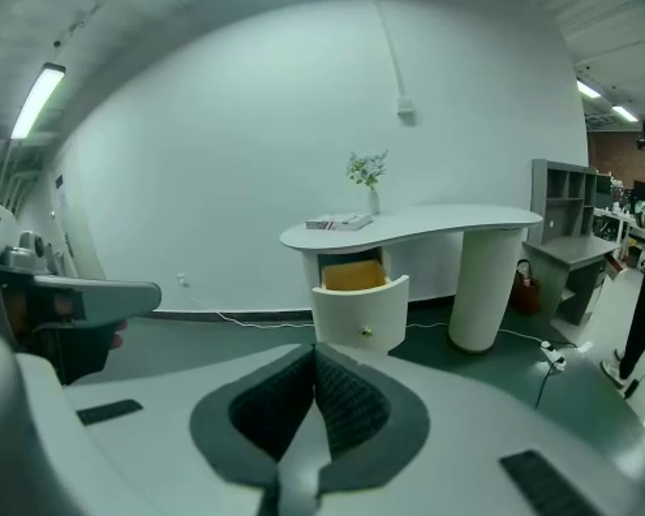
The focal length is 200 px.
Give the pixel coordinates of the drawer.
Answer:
(357,289)

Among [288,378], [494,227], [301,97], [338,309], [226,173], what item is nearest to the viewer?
[288,378]

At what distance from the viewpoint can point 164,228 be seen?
121.0 cm

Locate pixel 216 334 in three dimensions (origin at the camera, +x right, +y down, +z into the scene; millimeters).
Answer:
(-788, 581, 1323)

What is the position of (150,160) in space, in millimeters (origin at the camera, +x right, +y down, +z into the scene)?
(-1251, -699, 1050)

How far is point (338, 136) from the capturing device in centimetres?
98.3

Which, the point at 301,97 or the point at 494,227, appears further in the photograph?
the point at 301,97

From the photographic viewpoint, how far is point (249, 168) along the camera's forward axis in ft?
3.475

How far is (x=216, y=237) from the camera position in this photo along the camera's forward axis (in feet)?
3.985

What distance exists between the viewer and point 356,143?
3.263 ft

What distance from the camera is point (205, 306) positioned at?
56.04 inches

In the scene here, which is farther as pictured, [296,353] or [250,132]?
[250,132]

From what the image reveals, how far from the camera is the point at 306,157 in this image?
3.374ft

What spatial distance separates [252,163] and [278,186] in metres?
0.215

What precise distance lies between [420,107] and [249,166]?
106.6 cm

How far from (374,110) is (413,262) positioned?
953 millimetres

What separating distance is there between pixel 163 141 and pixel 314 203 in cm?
117.3

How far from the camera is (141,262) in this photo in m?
1.325
